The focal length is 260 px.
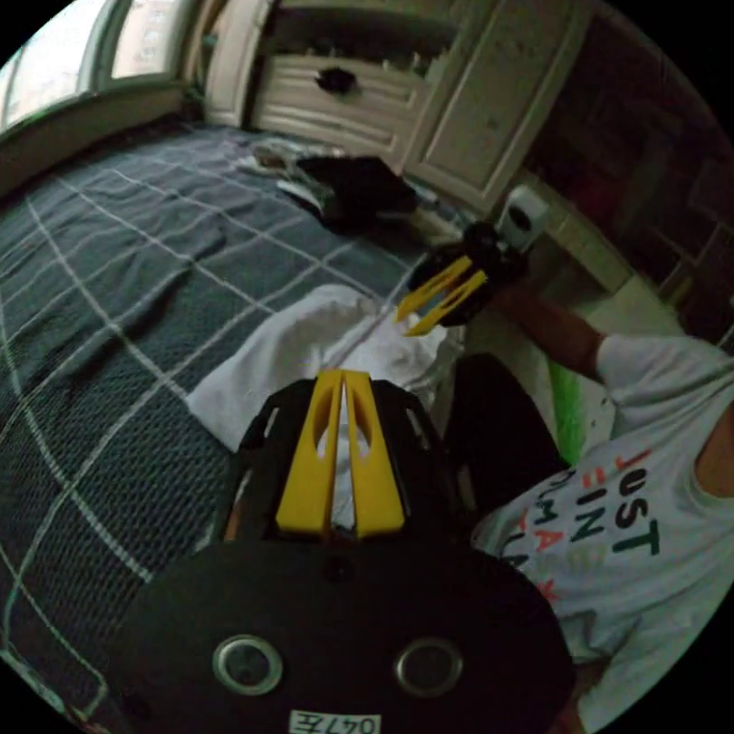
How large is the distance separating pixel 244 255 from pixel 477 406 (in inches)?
22.31

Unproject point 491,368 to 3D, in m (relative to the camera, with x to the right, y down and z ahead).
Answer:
(0.272, 0.002, 0.526)

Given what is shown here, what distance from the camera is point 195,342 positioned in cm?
31.7

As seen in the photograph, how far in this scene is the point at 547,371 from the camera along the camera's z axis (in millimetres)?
1484

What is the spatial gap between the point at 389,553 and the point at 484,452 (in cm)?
50.5

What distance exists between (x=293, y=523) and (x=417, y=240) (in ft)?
2.764

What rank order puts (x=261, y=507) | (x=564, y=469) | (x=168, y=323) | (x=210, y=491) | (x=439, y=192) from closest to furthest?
(x=261, y=507) < (x=210, y=491) < (x=168, y=323) < (x=564, y=469) < (x=439, y=192)

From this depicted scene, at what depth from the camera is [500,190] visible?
98.8 centimetres

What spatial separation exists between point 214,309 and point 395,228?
0.627m

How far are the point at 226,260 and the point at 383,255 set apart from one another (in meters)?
0.387

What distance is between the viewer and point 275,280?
44.9 cm

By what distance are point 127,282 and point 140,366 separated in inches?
8.13

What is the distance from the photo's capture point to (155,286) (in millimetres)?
338

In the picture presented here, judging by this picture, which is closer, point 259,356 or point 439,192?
point 259,356

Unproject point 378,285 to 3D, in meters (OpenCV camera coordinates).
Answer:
(0.027, -0.177, 0.546)

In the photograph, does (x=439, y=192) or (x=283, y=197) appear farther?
(x=439, y=192)

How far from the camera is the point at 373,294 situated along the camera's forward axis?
20.44 inches

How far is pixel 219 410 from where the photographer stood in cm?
27.5

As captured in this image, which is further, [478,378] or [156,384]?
[478,378]

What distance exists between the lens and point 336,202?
22.77 inches

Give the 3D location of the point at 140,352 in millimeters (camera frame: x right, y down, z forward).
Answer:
(-317, -24, 272)

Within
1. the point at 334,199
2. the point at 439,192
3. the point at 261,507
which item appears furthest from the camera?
the point at 439,192

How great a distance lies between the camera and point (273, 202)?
0.626 m
